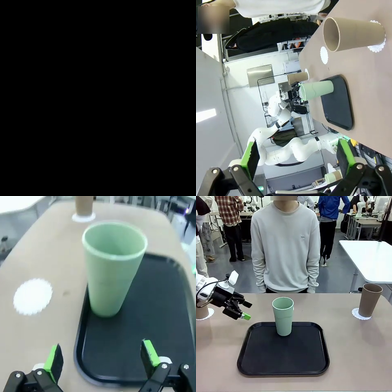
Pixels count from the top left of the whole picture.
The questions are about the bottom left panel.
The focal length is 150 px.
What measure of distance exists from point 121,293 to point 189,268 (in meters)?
0.315

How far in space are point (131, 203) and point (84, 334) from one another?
7.517ft

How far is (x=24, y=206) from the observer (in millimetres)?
723

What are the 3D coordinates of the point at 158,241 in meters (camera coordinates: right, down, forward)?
(0.212, -0.185, 0.469)

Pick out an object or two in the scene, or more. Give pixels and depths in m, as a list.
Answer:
- empty doily (32, 296): 0.321 m

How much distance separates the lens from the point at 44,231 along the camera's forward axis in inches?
19.24

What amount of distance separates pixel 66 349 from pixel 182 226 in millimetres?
1975

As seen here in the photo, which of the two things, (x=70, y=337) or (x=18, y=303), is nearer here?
(x=70, y=337)

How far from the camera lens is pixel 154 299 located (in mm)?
323

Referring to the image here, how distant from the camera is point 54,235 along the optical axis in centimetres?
46.9

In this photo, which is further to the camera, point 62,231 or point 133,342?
point 62,231

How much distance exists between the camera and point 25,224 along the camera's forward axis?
2.238 m

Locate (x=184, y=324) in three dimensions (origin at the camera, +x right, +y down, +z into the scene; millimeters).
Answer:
(194, 67, 288)

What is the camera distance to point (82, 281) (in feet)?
1.149

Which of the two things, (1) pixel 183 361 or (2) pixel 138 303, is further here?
(2) pixel 138 303

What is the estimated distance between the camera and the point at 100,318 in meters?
0.293

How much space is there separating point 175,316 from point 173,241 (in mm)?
324

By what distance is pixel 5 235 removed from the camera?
2.057 metres
